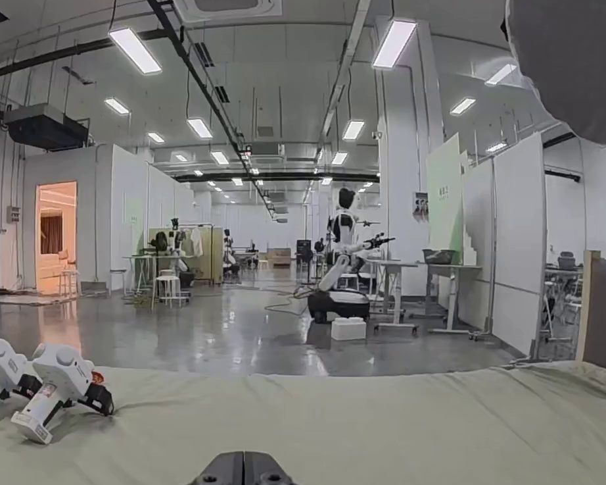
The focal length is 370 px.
**Question:** For this image, determine the depth of the point at (211,114). Measure in metres.
**Answer:** 7.69 m

**Question:** For this image, determine the depth of the point at (33,455). Measure in metres.
**Answer:** 0.45 m

**Question:** For this image, determine the depth of the point at (491,169). Measure in metres.
**Answer:** 3.46 m

**Question:** For this image, determine the depth of the point at (155,322). Measure in metres.
**Answer:** 4.13 m

**Question:** For this image, determine the depth of the point at (110,256). Measure in metres.
**Answer:** 6.32 m

**Question:** For this image, determine the depth of the point at (417,411). Measure in metres.
**Answer:** 0.77 m

**Question:** distance camera the point at (240,22)
Measure in metres.
**Answer:** 5.92 m

